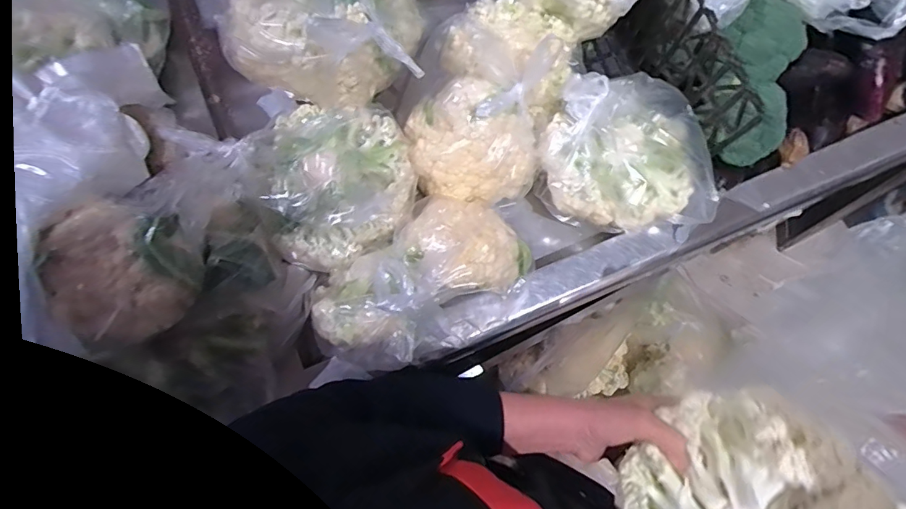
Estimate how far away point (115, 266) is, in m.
0.421
